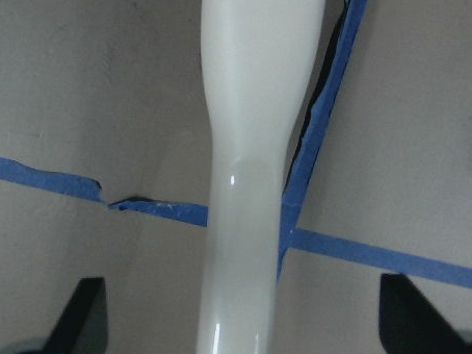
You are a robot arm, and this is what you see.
the white brush handle at column 270, row 73 fingertip range ... 7.3 centimetres
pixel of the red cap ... Not in this picture
